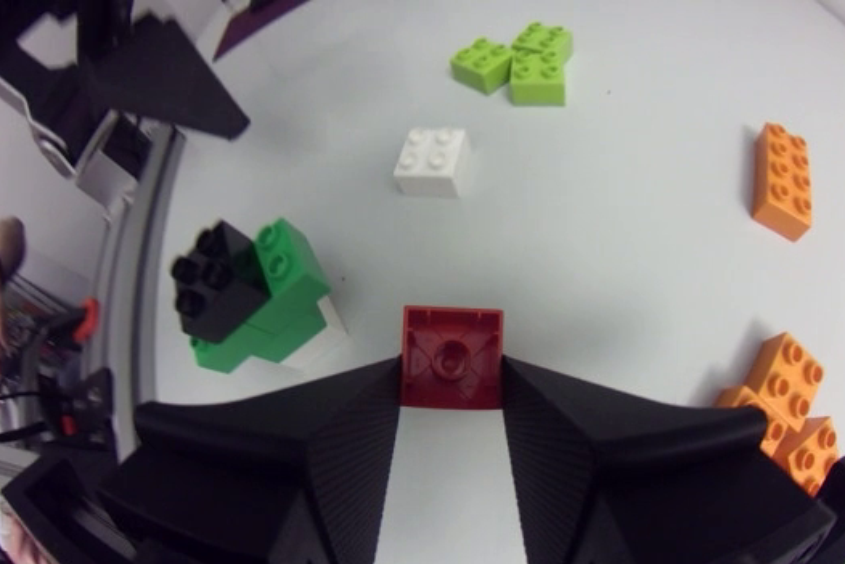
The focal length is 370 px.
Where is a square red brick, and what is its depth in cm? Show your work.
Location: (450, 336)
Opposite edges: (450, 409), (454, 309)
Size in pixels = √((454 − 450)² + (409 − 309)²) = 100 px
True size ≈ 3.2 cm
Distance from the camera = focal length × true size ÷ size in pixels = 370 × 3.2 ÷ 100 = 11.8 cm
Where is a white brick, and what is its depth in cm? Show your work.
Location: (436, 147)
Opposite edges: (397, 163), (465, 163)
Size in pixels = 465 − 397 = 68 px
True size ≈ 3.3 cm
Distance from the camera = focal length × true size ÷ size in pixels = 370 × 3.3 ÷ 68 = 18.0 cm
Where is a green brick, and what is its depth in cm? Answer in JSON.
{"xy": [479, 63], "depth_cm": 19.4}
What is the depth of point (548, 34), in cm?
19.9
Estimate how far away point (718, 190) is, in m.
0.153
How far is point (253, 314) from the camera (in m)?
0.115
